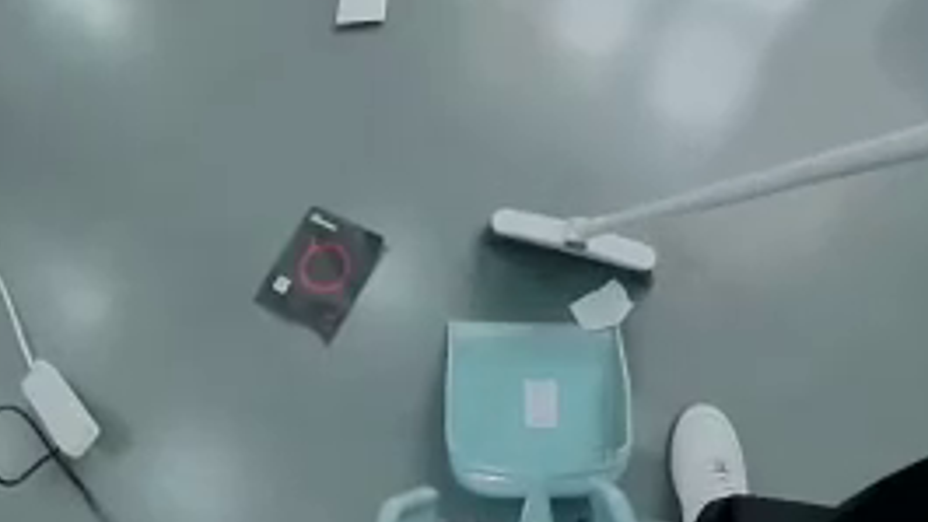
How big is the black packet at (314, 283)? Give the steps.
Physical size ≈ 18.3 cm
Edges: (291, 324), (350, 221)
Apparent size = √((350 − 291)² + (324 − 221)²) = 119 px
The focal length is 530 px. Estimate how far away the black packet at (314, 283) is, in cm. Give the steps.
Depth = focal length × physical size ÷ apparent size = 530 × 18.3 ÷ 119 = 81.5 cm
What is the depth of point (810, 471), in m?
0.731
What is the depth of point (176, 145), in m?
0.832
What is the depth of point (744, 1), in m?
1.054
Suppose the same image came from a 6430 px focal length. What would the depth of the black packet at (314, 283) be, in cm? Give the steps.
Depth = focal length × physical size ÷ apparent size = 6430 × 18.3 ÷ 119 = 988.8 cm
